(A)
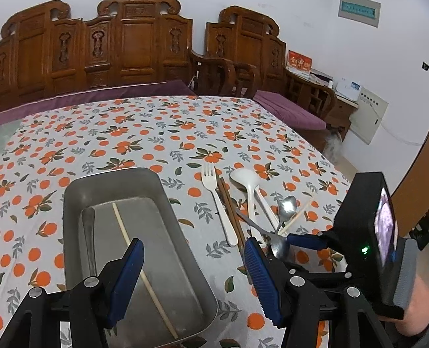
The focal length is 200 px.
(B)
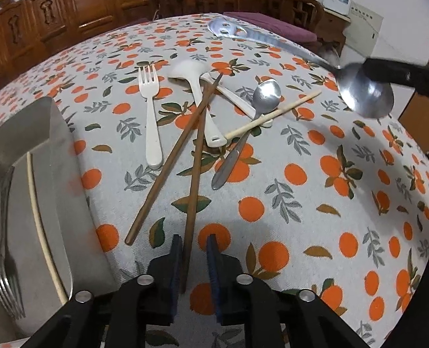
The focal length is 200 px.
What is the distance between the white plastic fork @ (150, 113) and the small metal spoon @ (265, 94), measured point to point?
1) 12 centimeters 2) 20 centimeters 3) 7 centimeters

1

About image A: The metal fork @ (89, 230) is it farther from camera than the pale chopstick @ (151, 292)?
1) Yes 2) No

1

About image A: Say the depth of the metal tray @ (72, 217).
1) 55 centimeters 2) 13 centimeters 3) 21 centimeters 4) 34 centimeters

3

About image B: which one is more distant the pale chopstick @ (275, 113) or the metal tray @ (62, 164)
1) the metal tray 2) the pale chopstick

2

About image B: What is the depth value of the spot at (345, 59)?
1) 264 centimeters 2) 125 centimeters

2

